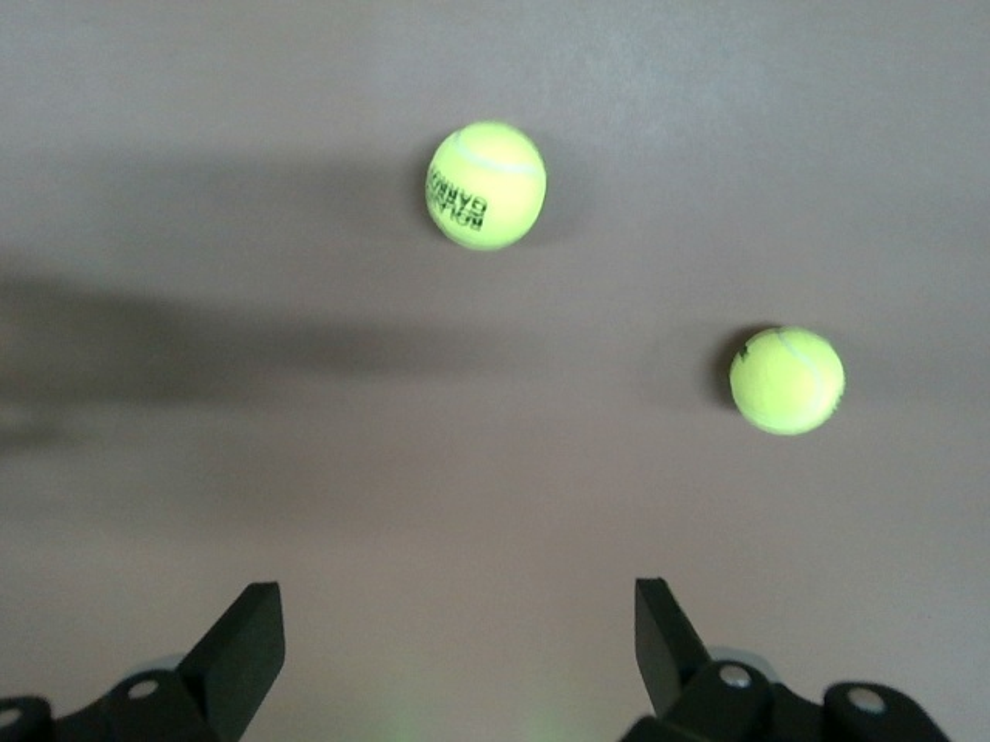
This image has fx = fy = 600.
A gripper closing on the tennis ball at pixel <486, 178> needs an opening of about 2.6 inches.
The camera sees the tennis ball at pixel <486, 178> at a depth of 12.3 inches.
